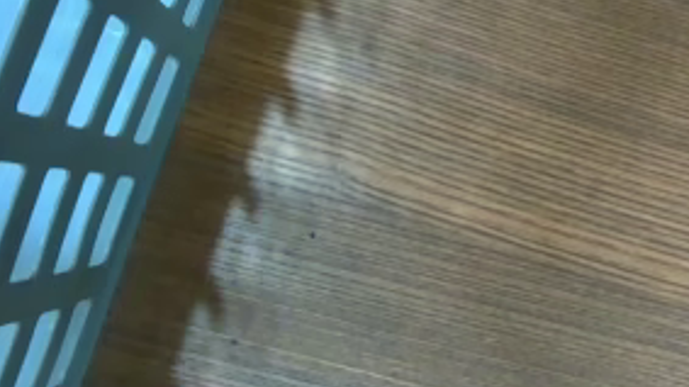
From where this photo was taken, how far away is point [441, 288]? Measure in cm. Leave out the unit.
27.2
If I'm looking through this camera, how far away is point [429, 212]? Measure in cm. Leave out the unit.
27.4
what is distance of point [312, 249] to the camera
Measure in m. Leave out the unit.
0.281
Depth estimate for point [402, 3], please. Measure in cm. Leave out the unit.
28.1
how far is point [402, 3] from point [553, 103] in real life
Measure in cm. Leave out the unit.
6.4
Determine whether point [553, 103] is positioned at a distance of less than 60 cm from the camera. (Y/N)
Y
